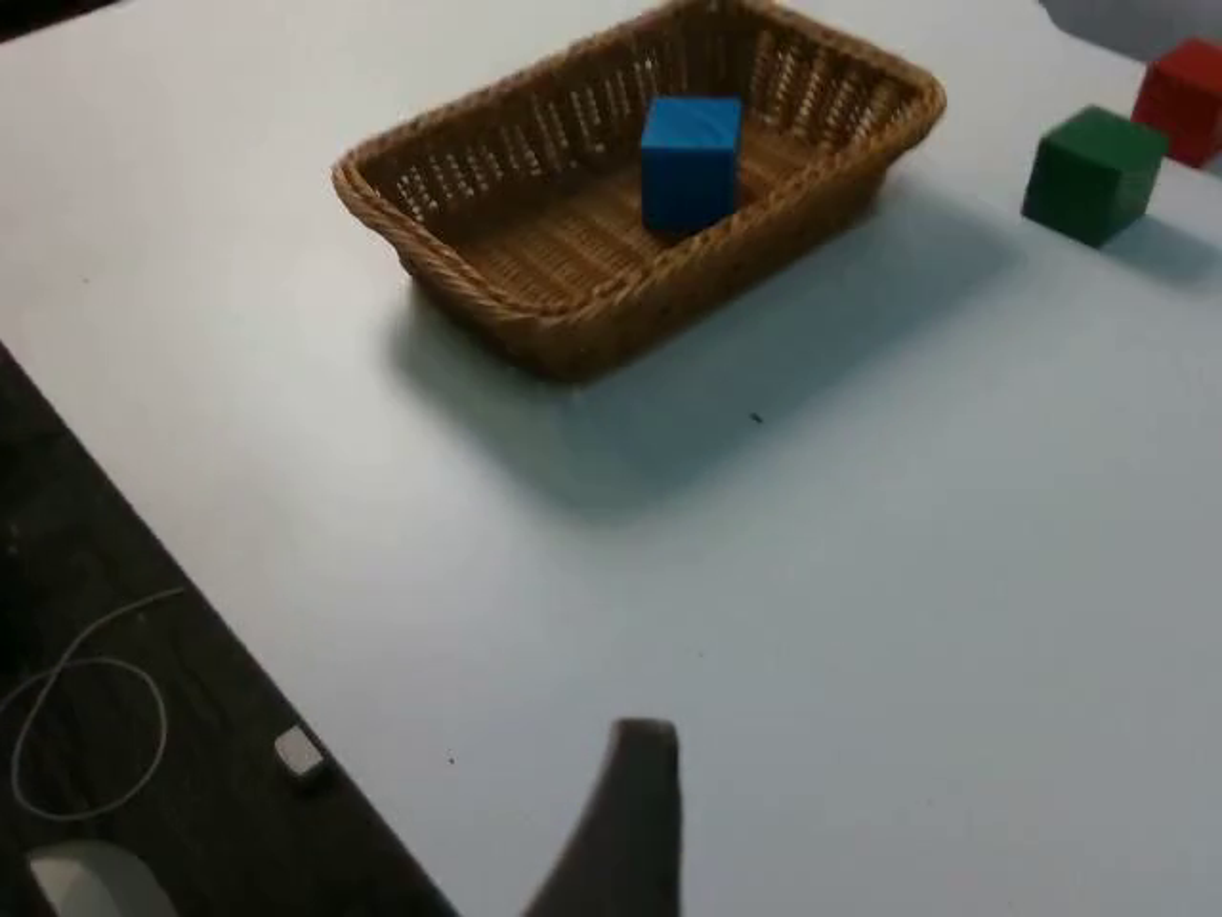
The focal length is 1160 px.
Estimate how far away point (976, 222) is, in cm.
65.6
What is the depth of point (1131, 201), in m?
0.62
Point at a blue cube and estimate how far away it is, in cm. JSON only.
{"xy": [690, 163], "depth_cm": 61.0}
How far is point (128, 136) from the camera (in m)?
0.75
